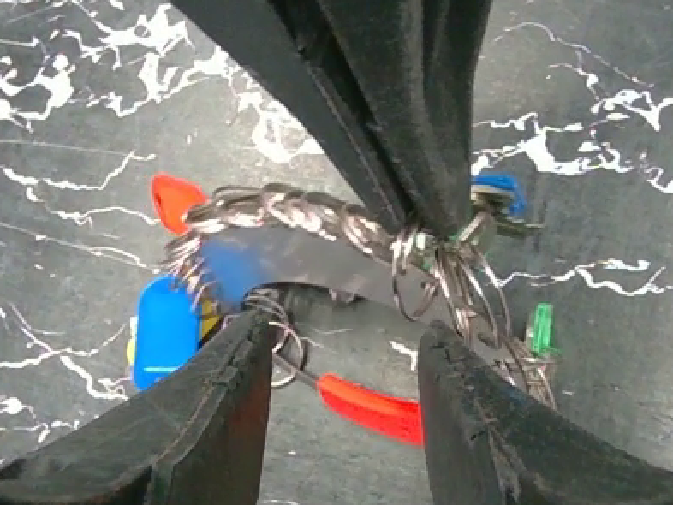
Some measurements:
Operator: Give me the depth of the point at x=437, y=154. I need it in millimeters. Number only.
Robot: 123
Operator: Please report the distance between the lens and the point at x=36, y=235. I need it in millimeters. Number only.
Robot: 311
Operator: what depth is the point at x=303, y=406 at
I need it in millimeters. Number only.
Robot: 260
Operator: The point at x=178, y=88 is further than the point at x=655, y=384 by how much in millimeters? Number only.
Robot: 78
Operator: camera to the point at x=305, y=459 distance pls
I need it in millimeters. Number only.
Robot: 256
